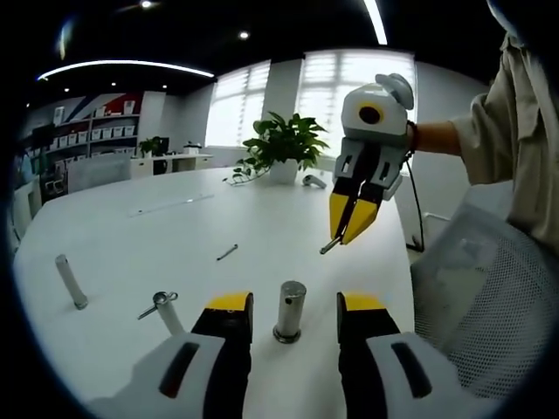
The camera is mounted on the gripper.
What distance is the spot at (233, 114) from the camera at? 322.4 cm
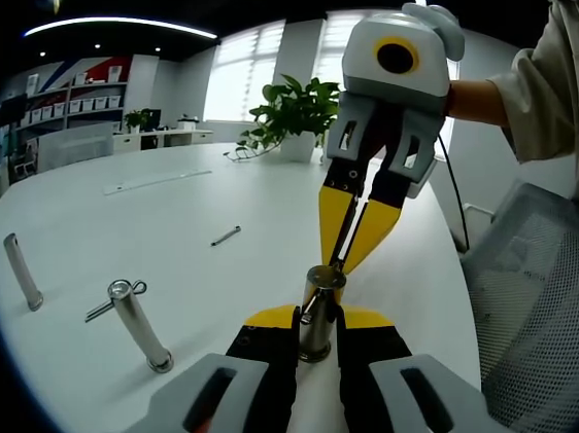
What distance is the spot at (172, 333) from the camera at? 11.9 cm
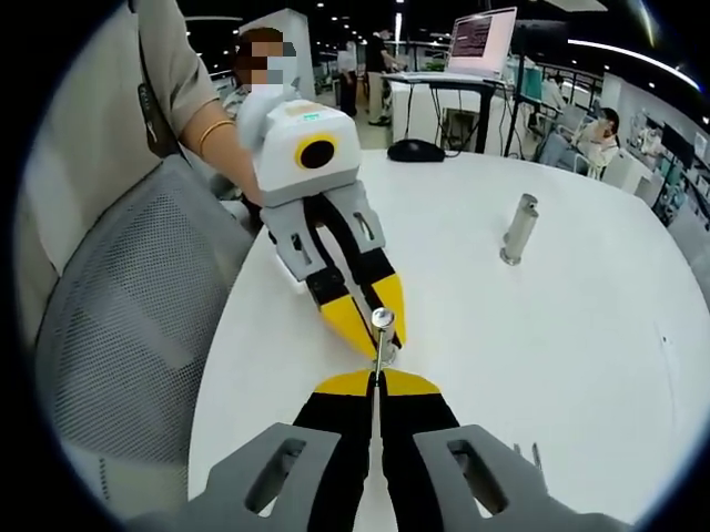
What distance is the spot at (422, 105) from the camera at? 155.3 cm
